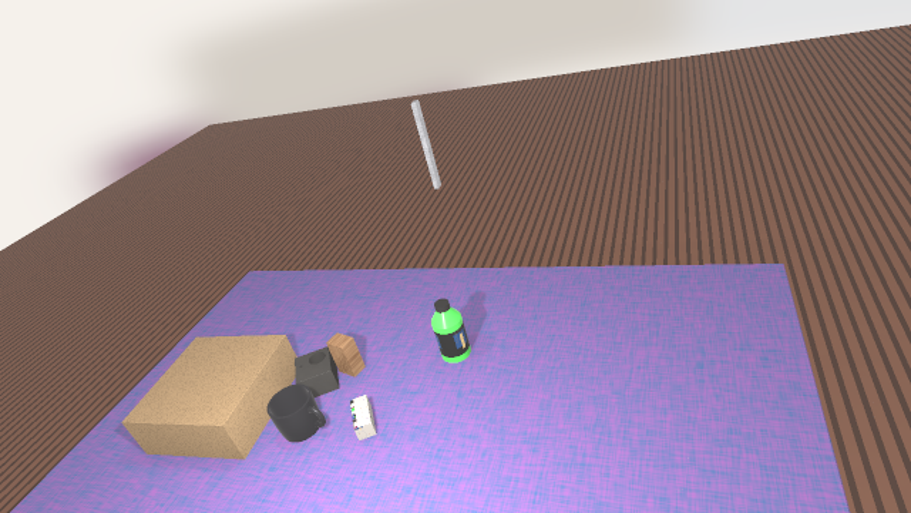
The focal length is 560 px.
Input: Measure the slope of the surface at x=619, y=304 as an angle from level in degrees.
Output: 0
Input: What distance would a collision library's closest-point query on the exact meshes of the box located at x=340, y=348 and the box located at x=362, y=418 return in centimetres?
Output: 9.8
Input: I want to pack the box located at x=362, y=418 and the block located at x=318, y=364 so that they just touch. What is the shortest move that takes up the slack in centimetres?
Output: 8.6
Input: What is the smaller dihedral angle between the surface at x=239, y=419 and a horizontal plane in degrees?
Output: 90
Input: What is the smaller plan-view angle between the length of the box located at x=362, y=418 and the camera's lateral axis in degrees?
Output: 75
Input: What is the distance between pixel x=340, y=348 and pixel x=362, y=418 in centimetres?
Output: 16.7
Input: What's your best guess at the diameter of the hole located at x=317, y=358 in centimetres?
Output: 3.7
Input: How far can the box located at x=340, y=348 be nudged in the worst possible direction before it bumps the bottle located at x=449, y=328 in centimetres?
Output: 16.7
